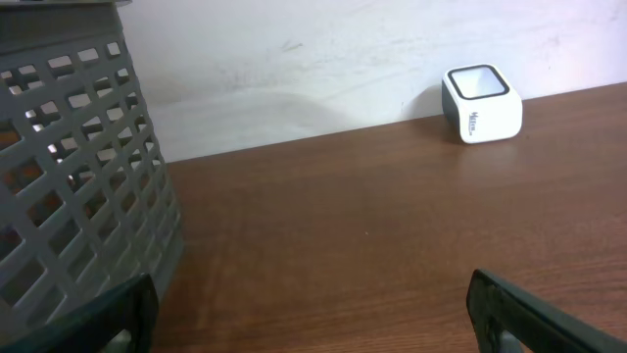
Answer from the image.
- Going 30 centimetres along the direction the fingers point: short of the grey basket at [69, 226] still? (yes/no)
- no
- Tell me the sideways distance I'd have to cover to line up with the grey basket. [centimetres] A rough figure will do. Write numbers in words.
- left: seventeen centimetres
